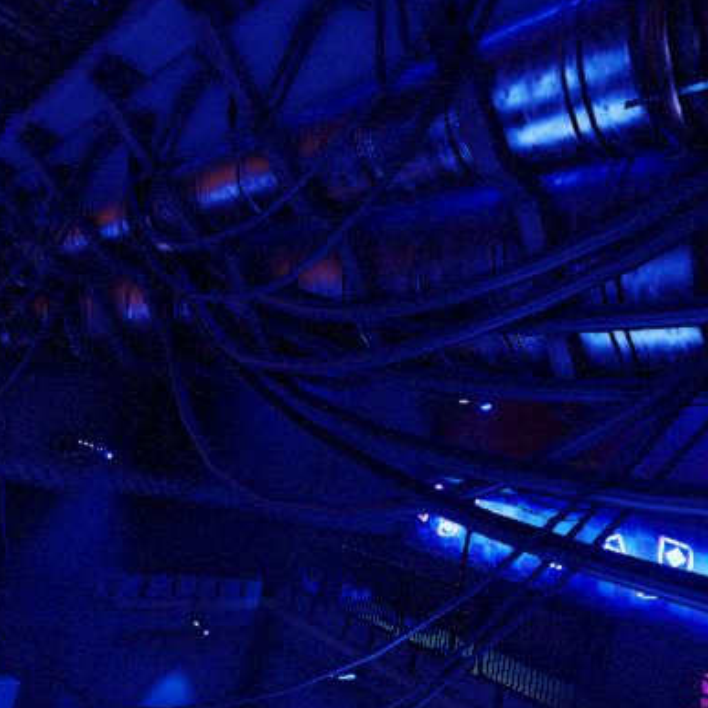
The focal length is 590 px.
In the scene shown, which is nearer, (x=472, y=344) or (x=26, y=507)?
(x=472, y=344)

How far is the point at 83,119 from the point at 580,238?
4.80m

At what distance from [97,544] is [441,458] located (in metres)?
17.3

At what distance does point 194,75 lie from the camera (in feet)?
15.0

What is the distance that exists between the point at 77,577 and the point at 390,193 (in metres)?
17.6

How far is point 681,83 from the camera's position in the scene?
8.11ft

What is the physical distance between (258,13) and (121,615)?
1663 cm

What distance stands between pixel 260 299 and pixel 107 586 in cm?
1513

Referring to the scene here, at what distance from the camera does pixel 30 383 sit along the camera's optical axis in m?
14.1

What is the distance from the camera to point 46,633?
16274 millimetres

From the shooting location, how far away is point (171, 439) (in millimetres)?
17351

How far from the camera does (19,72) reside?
5659 millimetres

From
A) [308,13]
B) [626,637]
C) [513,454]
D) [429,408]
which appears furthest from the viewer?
[429,408]

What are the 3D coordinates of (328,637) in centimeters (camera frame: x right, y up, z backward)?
(-82, -847, -1788)

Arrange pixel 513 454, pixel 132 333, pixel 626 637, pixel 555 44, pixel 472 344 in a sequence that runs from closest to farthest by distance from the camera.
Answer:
pixel 555 44 < pixel 472 344 < pixel 132 333 < pixel 626 637 < pixel 513 454

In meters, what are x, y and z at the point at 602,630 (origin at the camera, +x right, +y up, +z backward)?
(8.20, -9.13, -20.23)

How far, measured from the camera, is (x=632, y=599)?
1866cm

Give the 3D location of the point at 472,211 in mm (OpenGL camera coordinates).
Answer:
(835, 1021, -4165)

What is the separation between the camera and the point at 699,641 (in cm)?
1718

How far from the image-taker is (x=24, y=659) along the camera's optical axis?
15.9 metres

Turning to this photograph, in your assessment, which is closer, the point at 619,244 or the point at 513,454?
the point at 619,244

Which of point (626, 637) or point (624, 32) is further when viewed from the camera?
point (626, 637)

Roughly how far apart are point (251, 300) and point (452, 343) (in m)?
2.62
